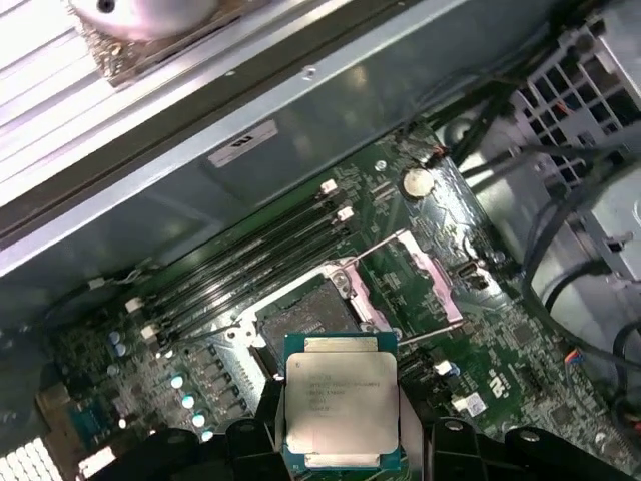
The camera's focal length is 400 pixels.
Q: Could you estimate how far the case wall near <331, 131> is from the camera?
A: 8.3 inches
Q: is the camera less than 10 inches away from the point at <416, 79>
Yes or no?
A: yes
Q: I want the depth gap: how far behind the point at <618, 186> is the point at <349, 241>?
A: 3.3 inches
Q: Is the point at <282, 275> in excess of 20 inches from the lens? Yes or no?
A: no
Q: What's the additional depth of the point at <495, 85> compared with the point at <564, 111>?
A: 1.7 inches
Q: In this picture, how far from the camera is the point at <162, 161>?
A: 4.9 inches
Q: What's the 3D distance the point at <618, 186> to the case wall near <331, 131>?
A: 5.6 inches
